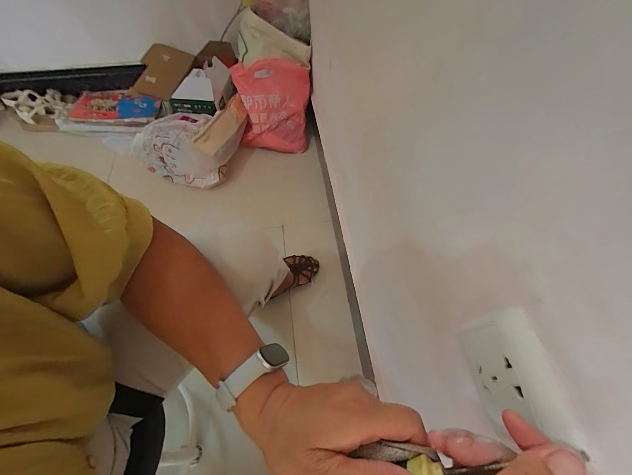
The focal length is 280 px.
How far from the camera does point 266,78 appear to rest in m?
0.901

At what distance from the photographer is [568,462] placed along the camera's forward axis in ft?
0.474

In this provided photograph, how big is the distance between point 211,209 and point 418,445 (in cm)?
84.5

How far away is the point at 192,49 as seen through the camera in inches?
40.92

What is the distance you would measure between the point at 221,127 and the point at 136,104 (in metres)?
0.410

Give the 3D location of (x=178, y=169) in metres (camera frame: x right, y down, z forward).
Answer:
(-0.414, -0.203, 0.856)

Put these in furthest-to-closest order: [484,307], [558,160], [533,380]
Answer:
[558,160] → [484,307] → [533,380]

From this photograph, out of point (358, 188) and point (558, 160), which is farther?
point (358, 188)

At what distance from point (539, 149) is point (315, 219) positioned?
0.558m

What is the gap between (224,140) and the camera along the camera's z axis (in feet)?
2.850

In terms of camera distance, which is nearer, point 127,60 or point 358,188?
point 358,188

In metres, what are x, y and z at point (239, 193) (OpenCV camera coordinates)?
(-0.249, -0.143, 0.922)

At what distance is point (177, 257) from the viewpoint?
257 millimetres

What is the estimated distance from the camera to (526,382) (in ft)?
0.585

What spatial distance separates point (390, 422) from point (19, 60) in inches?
54.65

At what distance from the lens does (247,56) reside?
969mm

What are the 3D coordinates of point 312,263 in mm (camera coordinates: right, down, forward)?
(-9, 70, 774)

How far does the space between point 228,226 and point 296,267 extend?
0.283 m

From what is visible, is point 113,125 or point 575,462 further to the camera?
point 113,125

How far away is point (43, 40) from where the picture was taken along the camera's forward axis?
84.6cm

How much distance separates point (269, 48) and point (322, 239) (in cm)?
62.3

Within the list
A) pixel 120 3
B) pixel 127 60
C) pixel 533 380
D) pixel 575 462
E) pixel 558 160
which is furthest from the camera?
pixel 127 60

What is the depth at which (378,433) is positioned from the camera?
18.3cm
